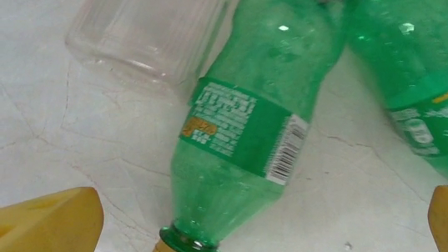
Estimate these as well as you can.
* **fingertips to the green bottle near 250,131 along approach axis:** 1.9 inches
